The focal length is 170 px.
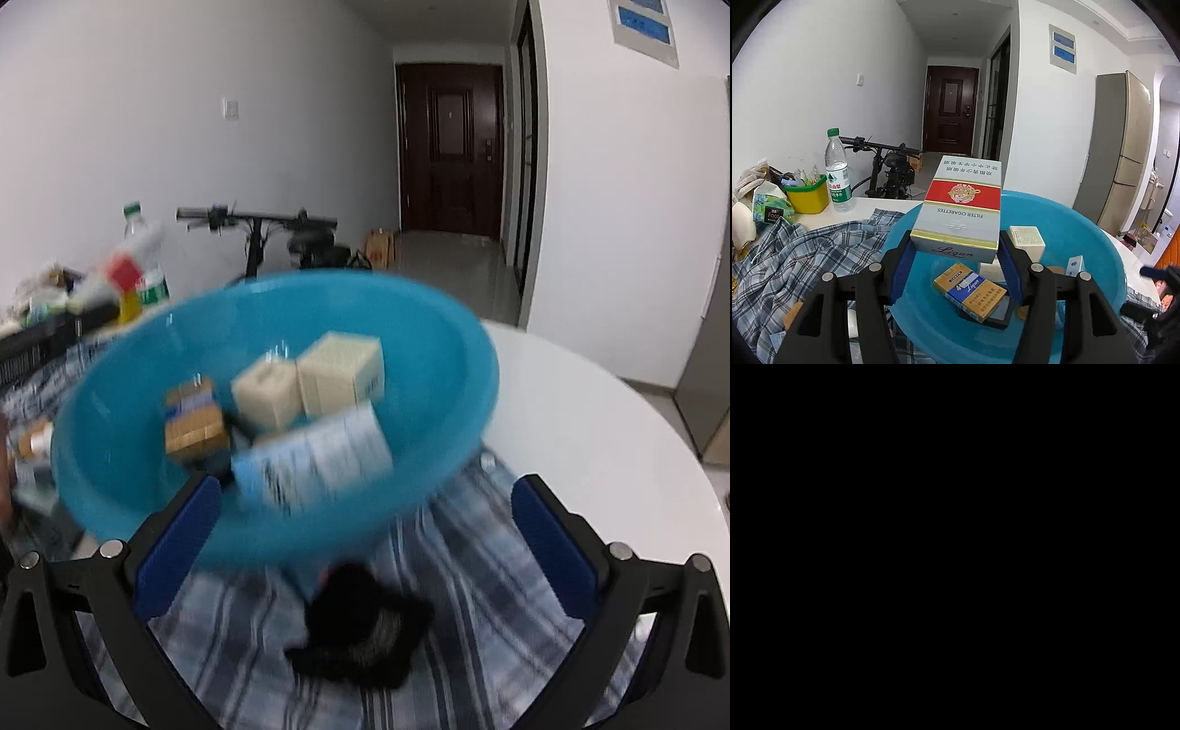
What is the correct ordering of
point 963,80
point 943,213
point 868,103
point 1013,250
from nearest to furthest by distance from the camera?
point 1013,250 < point 943,213 < point 868,103 < point 963,80

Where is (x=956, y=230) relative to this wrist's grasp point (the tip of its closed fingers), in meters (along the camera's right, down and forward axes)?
(0.000, -0.009, -0.028)

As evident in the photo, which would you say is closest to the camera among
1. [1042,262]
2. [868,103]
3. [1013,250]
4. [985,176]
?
[1013,250]

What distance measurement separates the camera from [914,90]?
2.59 m

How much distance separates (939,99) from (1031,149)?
295.8cm

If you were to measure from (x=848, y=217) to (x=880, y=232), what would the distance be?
0.430ft

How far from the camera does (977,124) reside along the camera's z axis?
11.535 feet

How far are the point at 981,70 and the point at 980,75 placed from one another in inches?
4.69

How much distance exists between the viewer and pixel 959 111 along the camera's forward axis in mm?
3715

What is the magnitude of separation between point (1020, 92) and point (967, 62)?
2.89 meters

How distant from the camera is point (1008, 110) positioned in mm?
1462

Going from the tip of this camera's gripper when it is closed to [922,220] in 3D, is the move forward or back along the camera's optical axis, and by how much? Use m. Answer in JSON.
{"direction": "back", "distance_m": 0.023}

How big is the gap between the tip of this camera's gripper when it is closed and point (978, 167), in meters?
0.06

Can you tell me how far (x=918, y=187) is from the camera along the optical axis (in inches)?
92.05

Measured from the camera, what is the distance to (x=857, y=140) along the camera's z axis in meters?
0.70

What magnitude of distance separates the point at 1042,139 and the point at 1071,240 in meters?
1.38

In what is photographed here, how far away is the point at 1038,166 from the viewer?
4.944 ft

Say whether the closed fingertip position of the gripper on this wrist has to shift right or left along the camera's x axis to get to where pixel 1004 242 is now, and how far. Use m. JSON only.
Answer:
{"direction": "right", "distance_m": 0.029}

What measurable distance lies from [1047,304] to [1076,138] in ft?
6.05

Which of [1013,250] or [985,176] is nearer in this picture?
[1013,250]

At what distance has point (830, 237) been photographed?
0.26m

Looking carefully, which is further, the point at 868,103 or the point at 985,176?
the point at 868,103

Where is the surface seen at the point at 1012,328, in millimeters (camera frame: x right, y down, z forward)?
(77, 189, 167)

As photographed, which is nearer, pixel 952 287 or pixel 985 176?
pixel 985 176

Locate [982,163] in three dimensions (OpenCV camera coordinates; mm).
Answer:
(22, -21, 146)

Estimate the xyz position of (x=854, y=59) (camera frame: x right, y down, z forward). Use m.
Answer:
(-0.710, -0.907, 0.781)

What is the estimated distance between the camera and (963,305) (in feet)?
0.57
